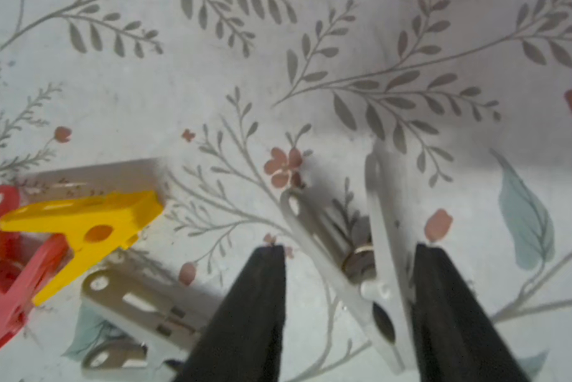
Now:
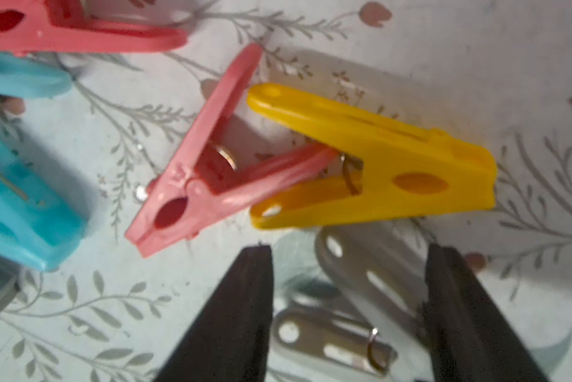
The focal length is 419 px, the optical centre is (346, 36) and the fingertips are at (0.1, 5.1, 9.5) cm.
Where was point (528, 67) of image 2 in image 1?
[151, 126]
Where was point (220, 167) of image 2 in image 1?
[15, 274]
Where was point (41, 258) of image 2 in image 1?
out of view
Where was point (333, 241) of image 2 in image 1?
[100, 279]
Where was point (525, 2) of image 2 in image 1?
[131, 89]
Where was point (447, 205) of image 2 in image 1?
[121, 241]
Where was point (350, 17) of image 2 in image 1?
[52, 142]
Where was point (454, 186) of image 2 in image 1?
[116, 227]
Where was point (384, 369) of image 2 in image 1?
[146, 362]
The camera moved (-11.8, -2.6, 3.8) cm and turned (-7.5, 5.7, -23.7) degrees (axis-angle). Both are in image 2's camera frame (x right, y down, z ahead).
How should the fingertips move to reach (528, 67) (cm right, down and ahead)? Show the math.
Match in image 1: (151, 126)
Lens distortion: small
Without the rotation = (151, 126) rotated by (7.5, -5.7, 23.7) degrees = (90, -23)
Parallax in x = 90 - 528 = -438 px
Pixels from centre = 90 - 346 = -256 px
Depth = (focal length · move right - pixels from centre · move ahead) / parallax = (419 · (-11.8) - (-256) · 3.8) / (-438) = (-4944.2 - (-972.8)) / (-438) = -3971.4 / (-438) = 9.1 cm
Right of the camera = (x - centre x) · depth / focal length = (528 - 346) · 9.1 / 419 = 4.0 cm
Down from the camera = (y - centre y) · depth / focal length = (67 - 36) · 9.1 / 419 = 0.7 cm
From the fingertips = (right, down, depth) - fingertips = (4.0, 0.7, 9.1) - (0.1, 5.1, 9.5) = (3.9, -4.4, -0.4) cm
If I closed now, would that point be between the fingertips? no
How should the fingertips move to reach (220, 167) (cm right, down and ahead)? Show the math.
Match in image 1: (15, 274)
Lens distortion: small
Without the rotation = (15, 274) rotated by (7.5, -5.7, 23.7) degrees = (-104, 61)
Parallax in x = -104 - 220 = -324 px
Pixels from centre = -104 - 346 = -450 px
Depth = (focal length · move right - pixels from centre · move ahead) / parallax = (419 · (-11.8) - (-450) · 3.8) / (-324) = (-4944.2 - (-1710)) / (-324) = -3234.2 / (-324) = 10.0 cm
Right of the camera ≈ -3.0 cm
Down from the camera ≈ 2.9 cm
From the fingertips = (right, down, depth) - fingertips = (-3.0, 2.9, 10.0) - (0.1, 5.1, 9.5) = (-3.1, -2.2, 0.5) cm
If I closed now, would that point be between the fingertips? maybe
